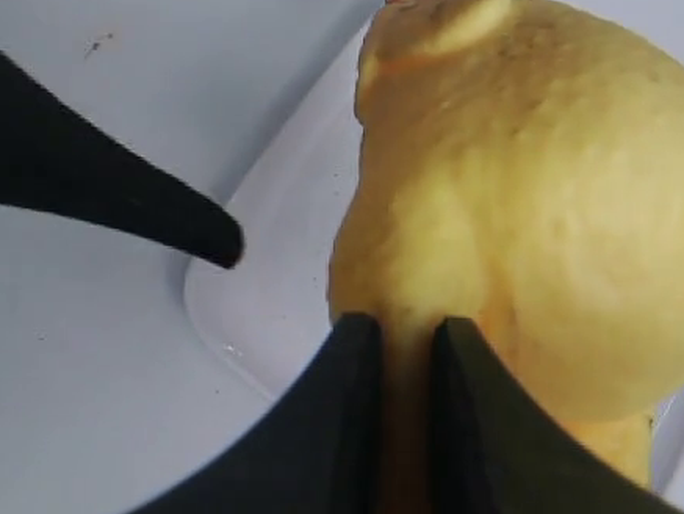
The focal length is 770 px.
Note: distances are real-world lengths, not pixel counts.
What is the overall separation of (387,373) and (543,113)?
49mm

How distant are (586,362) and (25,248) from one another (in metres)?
0.32

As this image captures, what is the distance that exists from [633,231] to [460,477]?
58mm

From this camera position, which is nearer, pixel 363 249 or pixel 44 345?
pixel 363 249

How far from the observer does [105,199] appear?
162 millimetres

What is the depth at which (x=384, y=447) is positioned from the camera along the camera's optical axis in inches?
4.44

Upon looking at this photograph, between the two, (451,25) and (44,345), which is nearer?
(451,25)

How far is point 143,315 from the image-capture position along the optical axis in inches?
14.63

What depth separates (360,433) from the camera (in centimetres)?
8.7

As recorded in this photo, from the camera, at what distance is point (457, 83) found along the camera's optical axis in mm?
134

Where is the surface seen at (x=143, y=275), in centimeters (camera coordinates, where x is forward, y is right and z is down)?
(37.7, -9.4, 0.8)

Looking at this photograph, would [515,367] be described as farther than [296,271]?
No

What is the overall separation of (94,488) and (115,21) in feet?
0.77

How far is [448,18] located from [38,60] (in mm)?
329

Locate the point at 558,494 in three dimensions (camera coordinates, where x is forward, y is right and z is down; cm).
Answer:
(6.9, 1.9, 2.1)

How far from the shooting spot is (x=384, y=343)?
4.51 inches

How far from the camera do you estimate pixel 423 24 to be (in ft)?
0.47

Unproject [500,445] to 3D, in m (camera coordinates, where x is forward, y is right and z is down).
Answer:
(0.079, 0.016, 0.019)

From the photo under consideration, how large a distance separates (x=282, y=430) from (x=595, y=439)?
0.236 feet

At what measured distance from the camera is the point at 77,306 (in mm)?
373

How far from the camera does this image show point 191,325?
370 millimetres
